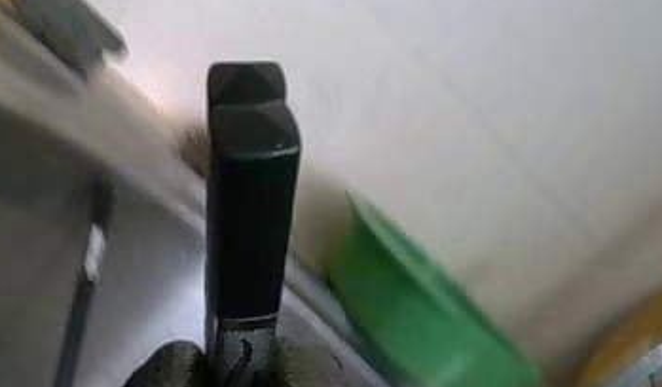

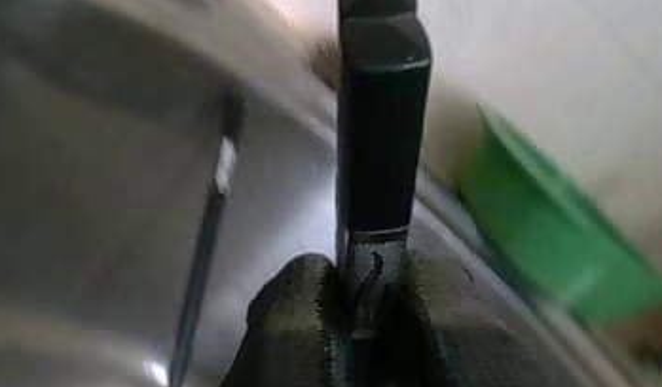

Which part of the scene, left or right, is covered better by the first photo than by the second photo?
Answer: right
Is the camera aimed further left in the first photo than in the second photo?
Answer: no
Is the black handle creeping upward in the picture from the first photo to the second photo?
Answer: yes
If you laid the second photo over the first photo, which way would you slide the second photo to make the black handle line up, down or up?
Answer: down
